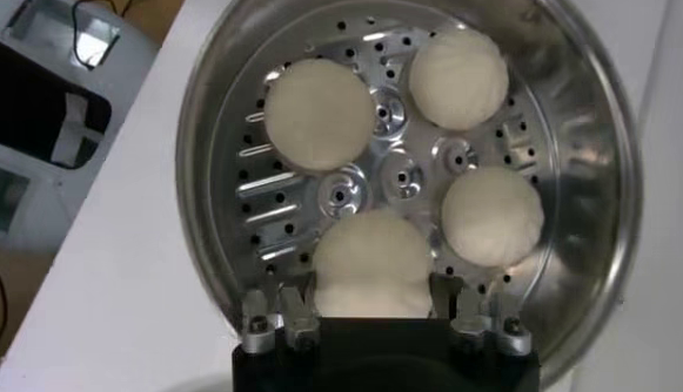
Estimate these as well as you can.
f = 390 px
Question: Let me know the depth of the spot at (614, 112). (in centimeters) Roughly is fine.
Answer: Approx. 25cm

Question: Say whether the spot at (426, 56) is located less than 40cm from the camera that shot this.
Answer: Yes

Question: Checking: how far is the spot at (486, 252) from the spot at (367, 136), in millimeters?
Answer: Approx. 118mm

